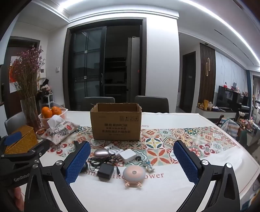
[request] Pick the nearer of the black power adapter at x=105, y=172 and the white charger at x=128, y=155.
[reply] black power adapter
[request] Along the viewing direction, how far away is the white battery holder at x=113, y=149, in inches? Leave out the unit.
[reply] 15.9
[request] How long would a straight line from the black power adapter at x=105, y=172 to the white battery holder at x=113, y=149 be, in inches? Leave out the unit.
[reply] 5.6
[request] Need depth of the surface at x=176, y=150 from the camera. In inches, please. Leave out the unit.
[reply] 4.0
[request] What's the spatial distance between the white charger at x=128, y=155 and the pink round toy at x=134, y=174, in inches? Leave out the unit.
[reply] 4.0
